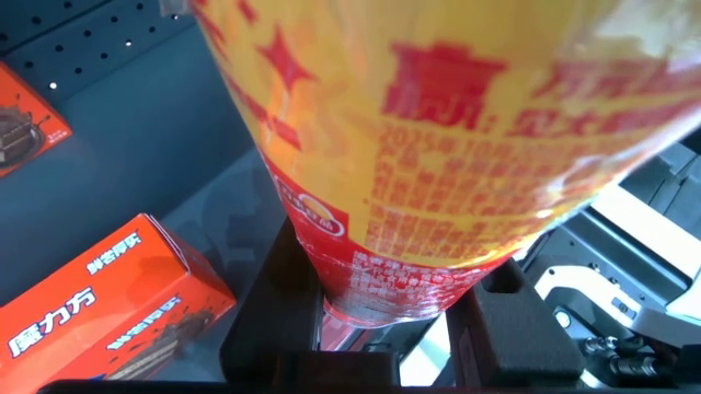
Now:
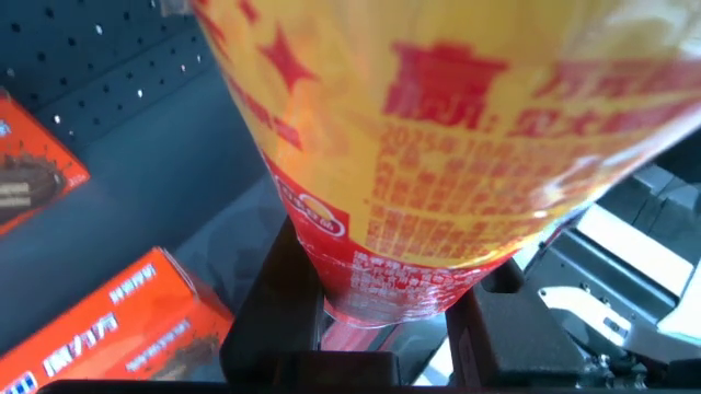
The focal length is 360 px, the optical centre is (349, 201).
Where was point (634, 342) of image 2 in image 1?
[642, 324]
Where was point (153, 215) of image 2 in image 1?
[143, 177]
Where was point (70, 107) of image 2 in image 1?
[46, 52]
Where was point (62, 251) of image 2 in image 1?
[42, 213]
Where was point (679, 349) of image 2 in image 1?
[689, 333]
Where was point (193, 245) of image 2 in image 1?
[186, 211]
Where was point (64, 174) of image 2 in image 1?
[41, 129]
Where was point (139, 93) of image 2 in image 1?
[126, 41]
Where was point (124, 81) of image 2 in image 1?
[108, 25]
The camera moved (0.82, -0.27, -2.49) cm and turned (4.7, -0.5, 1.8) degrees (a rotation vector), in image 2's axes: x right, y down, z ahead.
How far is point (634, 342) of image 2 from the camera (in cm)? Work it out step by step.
In image 1: (642, 324)
Lens distortion: small
Corrected for the turn = (642, 324) rotated by (-4.7, 0.5, -1.8) degrees = (661, 349)
Shift in x = 661 - 634 = 27 px
Pixels from centre = 661 - 349 = 312 px
Depth = (focal length · move right - pixels from centre · move ahead) / shift = (360 · 0.82 - 312 · (-2.49)) / 27 = (295.2 - (-776.88)) / 27 = 1072.08 / 27 = 39.7 cm
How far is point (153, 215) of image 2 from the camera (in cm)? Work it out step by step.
In image 1: (143, 177)
Lens distortion: small
Corrected for the turn = (143, 177) rotated by (-4.7, 0.5, -1.8) degrees = (147, 213)
Shift in x = 147 - 153 = -6 px, too small to triangulate
Depth by eye ≈ 31.3 cm
